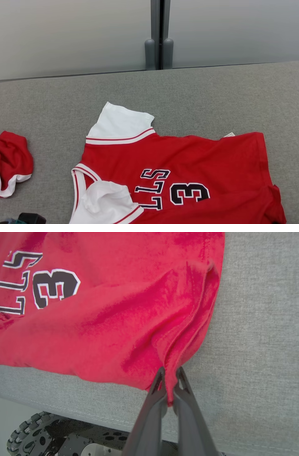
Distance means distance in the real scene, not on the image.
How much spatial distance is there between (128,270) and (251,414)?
155mm

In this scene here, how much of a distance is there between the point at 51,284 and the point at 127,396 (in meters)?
0.141

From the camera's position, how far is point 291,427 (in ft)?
0.299

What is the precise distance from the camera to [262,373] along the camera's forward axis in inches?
3.99

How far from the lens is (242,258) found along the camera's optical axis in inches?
4.52

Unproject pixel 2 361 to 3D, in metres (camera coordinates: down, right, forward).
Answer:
(0.020, -0.164, 0.184)

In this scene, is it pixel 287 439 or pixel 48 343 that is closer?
pixel 287 439

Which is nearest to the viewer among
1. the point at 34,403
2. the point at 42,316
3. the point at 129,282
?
the point at 129,282

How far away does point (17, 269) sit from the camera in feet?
0.640

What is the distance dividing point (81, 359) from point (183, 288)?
0.109 m

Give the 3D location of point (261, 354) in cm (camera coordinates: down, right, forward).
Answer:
(0.7, 8.2, 10.3)

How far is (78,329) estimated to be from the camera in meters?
0.151

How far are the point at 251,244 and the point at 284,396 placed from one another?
0.385ft

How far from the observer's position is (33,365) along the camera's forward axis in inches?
6.58

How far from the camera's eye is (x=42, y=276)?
0.588ft

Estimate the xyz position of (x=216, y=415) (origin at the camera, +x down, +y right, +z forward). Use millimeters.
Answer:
(55, 51, 110)

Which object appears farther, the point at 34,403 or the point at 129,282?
the point at 34,403

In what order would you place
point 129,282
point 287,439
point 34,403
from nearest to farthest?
point 287,439, point 129,282, point 34,403

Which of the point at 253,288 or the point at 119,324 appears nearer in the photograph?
the point at 253,288

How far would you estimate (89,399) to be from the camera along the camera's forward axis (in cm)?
16.0

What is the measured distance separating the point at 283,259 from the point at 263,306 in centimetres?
3.8

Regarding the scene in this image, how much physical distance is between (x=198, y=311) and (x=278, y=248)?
77 mm

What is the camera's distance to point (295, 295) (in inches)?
3.91
